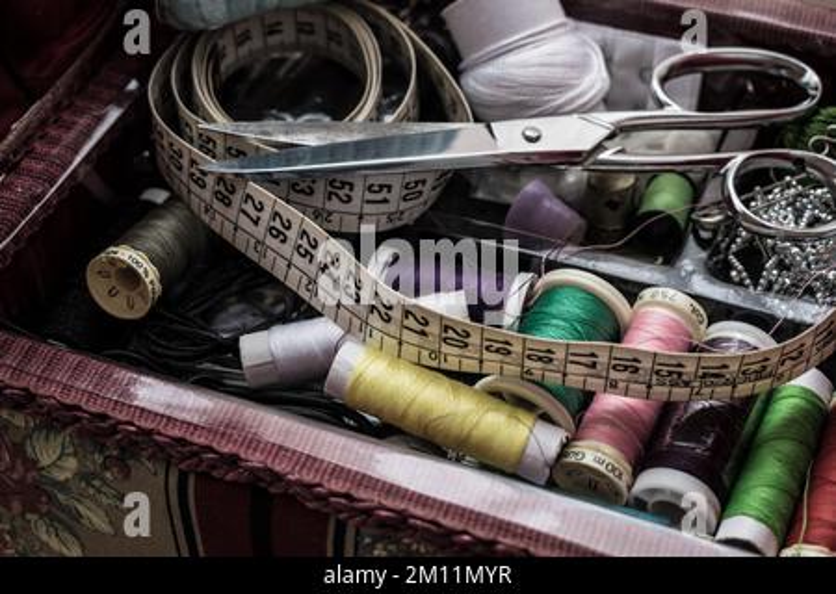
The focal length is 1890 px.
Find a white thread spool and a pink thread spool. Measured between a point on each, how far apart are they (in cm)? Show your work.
White thread spool: pixel (313, 346), depth ≈ 45.5 cm
Pink thread spool: pixel (625, 414), depth ≈ 44.5 cm
Offset across the image ≈ 7.6 cm
Depth offset = 45.5 - 44.5 = 1.0 cm
Distance = √(offset across the image² + depth offset²) = √(7.6² + 1.0²) = 7.7 cm
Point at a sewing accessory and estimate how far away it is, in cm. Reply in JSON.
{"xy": [539, 132], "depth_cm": 46.9}
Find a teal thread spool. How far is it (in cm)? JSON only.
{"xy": [569, 322], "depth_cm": 45.0}
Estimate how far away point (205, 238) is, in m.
0.489
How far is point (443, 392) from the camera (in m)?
0.436
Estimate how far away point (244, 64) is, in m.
0.515
